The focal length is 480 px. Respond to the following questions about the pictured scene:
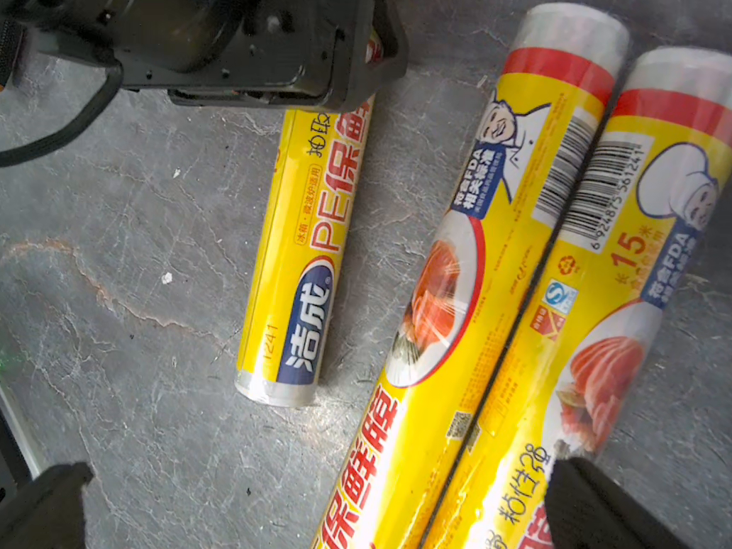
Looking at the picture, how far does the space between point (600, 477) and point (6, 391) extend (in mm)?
376

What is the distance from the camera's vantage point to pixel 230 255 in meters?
0.263

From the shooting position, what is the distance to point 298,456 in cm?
24.9

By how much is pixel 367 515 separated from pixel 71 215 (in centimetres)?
25.9

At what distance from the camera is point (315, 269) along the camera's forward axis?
210mm

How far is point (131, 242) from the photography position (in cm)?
28.6

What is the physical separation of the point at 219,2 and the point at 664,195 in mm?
154

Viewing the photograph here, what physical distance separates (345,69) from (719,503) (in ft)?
0.651

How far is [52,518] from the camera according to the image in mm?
82

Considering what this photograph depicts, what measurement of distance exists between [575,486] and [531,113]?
12.5 centimetres

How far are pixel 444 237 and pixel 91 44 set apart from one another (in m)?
0.136

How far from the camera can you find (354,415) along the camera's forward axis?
0.788 ft

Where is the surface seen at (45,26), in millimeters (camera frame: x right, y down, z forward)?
(-81, -58, 107)

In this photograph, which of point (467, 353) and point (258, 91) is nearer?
point (258, 91)

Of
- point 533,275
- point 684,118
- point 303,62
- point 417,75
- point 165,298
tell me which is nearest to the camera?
point 303,62

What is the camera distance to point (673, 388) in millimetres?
202

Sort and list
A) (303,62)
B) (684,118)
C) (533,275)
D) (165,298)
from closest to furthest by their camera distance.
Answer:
(303,62) < (684,118) < (533,275) < (165,298)

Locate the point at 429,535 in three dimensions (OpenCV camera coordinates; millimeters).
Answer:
(23, 93, 196)

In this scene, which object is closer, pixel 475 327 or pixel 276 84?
pixel 276 84

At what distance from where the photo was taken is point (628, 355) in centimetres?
17.5

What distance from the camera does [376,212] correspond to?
0.776 feet

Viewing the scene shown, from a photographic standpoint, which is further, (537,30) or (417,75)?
(417,75)

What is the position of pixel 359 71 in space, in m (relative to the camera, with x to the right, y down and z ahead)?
(-0.003, -0.062, 0.152)
